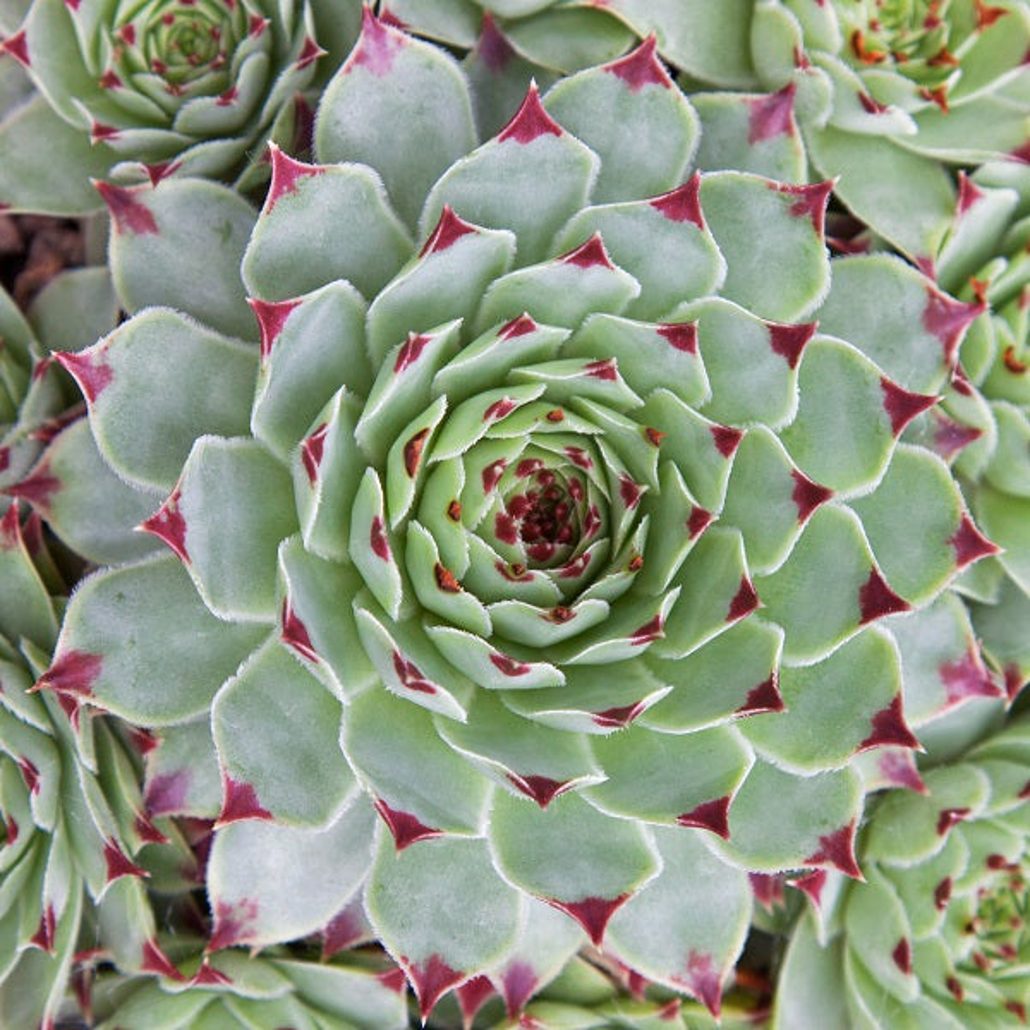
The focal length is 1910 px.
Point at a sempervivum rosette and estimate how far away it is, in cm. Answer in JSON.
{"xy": [515, 526], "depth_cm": 16.3}
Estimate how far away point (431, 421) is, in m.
0.155
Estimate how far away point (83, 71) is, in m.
0.182
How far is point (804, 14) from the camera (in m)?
0.179
